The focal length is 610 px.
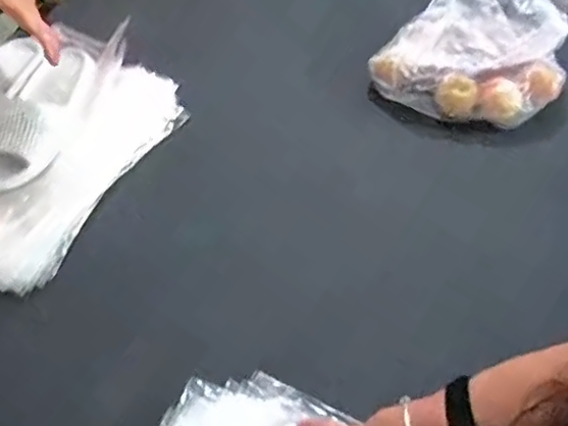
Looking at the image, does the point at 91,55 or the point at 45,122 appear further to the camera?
the point at 91,55

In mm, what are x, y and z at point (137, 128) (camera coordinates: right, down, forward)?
(-217, -125, 902)

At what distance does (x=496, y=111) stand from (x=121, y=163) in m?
0.530

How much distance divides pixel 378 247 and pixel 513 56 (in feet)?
1.274

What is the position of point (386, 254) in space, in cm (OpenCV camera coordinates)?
(18.0, 7.2, 106.5)

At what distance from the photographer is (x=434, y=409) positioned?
0.489 m

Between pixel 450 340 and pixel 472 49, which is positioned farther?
pixel 450 340

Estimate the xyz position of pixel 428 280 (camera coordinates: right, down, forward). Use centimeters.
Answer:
(24.7, 11.5, 104.2)

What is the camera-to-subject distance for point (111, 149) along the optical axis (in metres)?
0.884

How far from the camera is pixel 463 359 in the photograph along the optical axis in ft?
3.468

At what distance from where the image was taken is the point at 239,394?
2.153ft

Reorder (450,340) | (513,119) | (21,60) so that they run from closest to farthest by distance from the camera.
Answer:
1. (513,119)
2. (21,60)
3. (450,340)

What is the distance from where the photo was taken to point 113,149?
34.84 inches

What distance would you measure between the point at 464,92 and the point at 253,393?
49.5cm

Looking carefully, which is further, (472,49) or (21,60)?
(21,60)

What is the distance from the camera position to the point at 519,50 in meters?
0.847

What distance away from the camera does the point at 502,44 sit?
849mm

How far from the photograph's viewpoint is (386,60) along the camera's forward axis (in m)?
0.891

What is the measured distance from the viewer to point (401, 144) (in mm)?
974

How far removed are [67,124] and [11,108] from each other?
0.079m

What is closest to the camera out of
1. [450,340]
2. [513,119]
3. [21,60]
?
[513,119]

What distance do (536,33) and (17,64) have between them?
779 mm

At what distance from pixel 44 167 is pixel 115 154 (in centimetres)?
9.9
